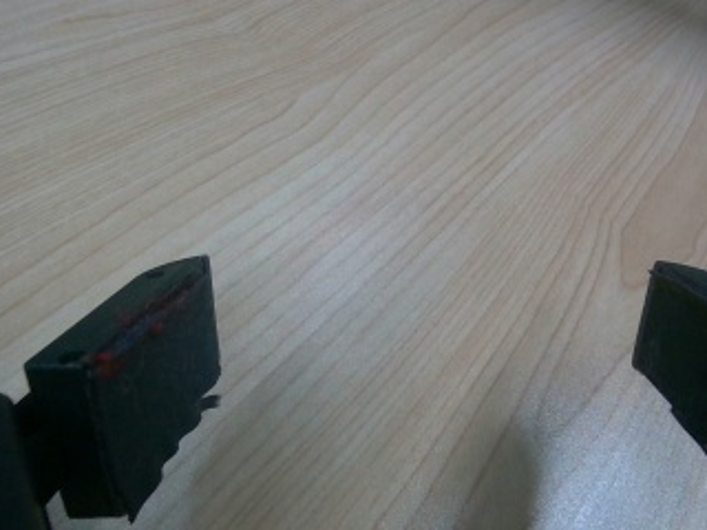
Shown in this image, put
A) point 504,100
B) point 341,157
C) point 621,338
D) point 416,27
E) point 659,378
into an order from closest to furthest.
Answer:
point 659,378 < point 621,338 < point 341,157 < point 504,100 < point 416,27

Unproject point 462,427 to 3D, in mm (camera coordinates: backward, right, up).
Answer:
(-111, 26, -38)

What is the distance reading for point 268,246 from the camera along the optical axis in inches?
5.45

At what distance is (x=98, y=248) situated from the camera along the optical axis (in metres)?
0.134

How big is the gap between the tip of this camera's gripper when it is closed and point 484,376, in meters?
0.027

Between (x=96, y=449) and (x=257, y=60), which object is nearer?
(x=96, y=449)

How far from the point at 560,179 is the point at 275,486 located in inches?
5.31

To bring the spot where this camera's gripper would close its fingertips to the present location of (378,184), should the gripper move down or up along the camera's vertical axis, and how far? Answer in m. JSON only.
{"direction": "up", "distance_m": 0.034}

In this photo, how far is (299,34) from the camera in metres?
0.208

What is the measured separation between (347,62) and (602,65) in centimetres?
12.1

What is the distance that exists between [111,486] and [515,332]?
9.9 cm

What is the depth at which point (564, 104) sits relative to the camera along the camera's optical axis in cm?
19.5

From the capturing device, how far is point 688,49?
234 millimetres

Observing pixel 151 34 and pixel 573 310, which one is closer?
pixel 573 310

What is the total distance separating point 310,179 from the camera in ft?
0.510

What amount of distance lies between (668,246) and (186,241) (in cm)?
15.1

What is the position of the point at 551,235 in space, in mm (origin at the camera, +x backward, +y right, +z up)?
(-150, 64, 10)

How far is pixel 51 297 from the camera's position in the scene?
4.87 inches

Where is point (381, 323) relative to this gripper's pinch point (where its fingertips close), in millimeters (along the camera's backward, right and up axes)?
(-14, -9, -8)

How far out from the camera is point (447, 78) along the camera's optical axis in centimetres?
19.8

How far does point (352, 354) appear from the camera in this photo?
0.395 feet

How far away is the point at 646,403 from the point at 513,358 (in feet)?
0.116

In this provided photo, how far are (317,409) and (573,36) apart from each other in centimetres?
22.3

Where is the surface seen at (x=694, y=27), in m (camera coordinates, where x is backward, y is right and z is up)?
(-0.249, 0.187, 0.130)

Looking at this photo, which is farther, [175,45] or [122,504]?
[175,45]

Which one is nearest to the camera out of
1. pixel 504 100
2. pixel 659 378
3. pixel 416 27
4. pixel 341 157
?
pixel 659 378

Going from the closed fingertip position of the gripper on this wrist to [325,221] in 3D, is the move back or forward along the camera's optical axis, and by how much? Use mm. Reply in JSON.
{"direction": "forward", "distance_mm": 33}
